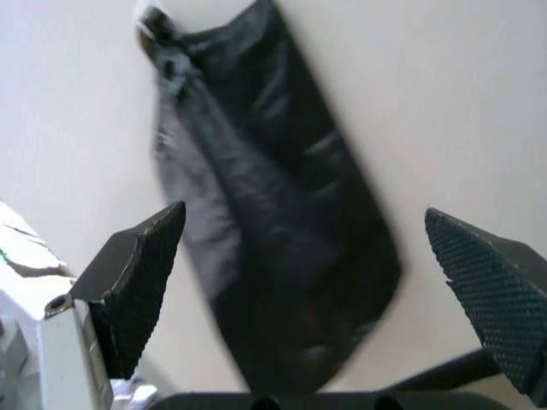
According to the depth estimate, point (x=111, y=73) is 19.4 in from the camera.
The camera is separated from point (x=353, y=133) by 17.3 in.
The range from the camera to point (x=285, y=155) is 16.7 in.
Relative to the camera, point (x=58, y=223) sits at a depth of 26.2 in.
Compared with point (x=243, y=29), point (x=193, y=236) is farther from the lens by 2.7 in.
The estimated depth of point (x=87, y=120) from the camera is 21.2 in.
